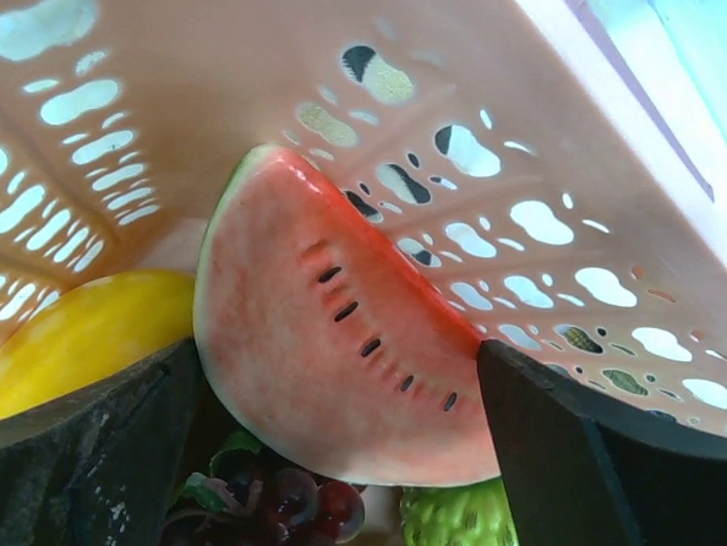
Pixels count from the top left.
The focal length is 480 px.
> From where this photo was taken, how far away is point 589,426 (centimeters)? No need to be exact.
8 cm.
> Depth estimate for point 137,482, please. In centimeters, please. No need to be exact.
10 cm.
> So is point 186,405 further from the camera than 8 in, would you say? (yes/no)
No.
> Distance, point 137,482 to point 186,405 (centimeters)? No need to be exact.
3 cm.
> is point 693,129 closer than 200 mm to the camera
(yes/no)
No.
